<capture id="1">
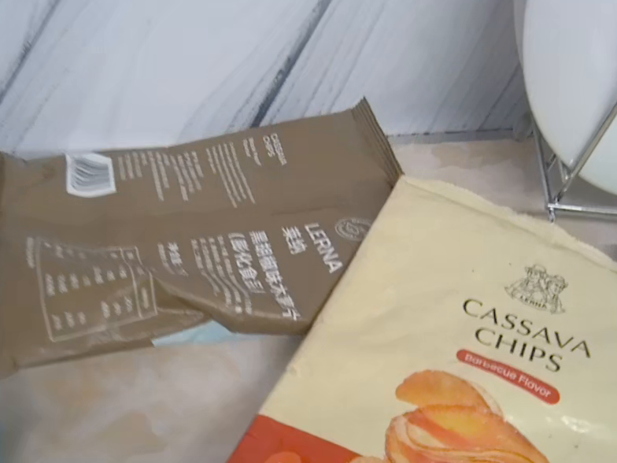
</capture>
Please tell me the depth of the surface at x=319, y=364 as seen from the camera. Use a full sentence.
From the look of it, the surface at x=319, y=364 is 25.4 cm from the camera.
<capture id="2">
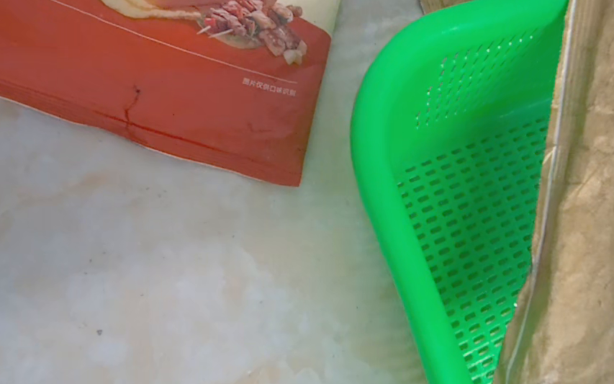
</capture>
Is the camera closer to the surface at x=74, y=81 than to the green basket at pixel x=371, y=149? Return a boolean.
false
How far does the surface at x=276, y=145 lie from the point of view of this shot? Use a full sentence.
From the look of it, the surface at x=276, y=145 is 27.7 cm from the camera.
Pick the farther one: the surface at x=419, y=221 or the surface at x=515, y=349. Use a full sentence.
When the surface at x=419, y=221 and the surface at x=515, y=349 are compared by camera distance, the farther is the surface at x=419, y=221.
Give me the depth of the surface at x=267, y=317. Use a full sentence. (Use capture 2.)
The surface at x=267, y=317 is at a depth of 27.1 cm.
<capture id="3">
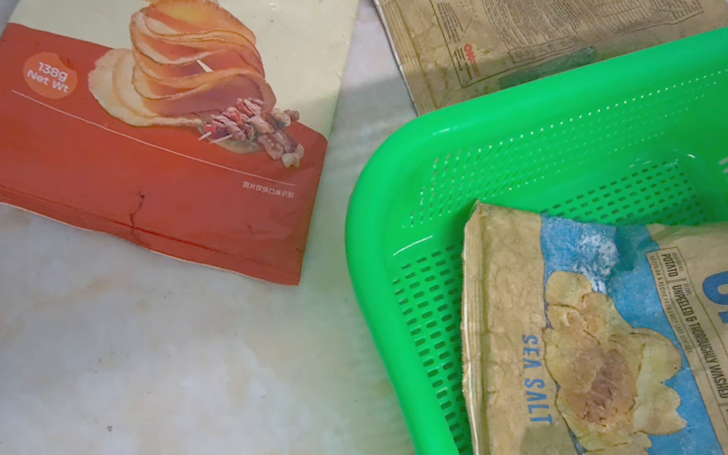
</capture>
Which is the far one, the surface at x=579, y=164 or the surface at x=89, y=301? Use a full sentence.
Of the surface at x=579, y=164 and the surface at x=89, y=301, the one with the larger depth is the surface at x=579, y=164.
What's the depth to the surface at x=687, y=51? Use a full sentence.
From the look of it, the surface at x=687, y=51 is 28.6 cm from the camera.
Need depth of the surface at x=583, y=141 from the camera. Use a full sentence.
From the viewpoint of this photo, the surface at x=583, y=141 is 30.2 cm away.
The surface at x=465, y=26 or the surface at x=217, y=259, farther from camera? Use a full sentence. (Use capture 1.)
For the surface at x=465, y=26 versus the surface at x=217, y=259, the deeper object is the surface at x=465, y=26.
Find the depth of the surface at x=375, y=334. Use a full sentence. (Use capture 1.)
The surface at x=375, y=334 lies at roughly 26.9 cm from the camera.
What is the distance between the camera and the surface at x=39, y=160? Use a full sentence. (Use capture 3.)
Along the camera's viewing axis, the surface at x=39, y=160 is 23.9 cm out.
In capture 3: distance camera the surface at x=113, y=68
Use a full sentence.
The z-distance from the camera to the surface at x=113, y=68 is 26.4 cm.
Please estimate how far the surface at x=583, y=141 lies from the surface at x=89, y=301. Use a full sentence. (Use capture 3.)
distance from the surface at x=583, y=141 to the surface at x=89, y=301 is roughly 30.8 cm
